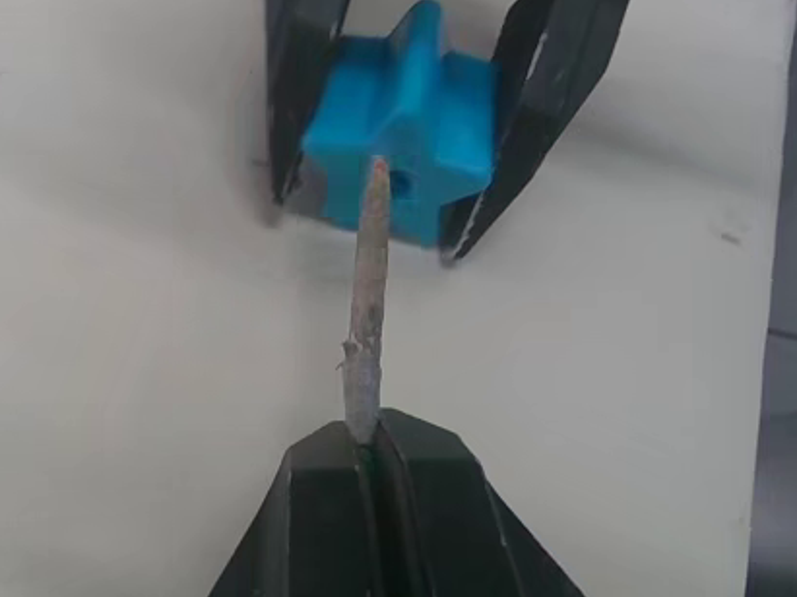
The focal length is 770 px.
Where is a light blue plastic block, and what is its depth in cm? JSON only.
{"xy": [410, 101], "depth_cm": 12.6}
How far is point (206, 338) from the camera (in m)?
0.132
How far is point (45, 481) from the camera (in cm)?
11.5
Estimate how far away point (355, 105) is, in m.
0.137
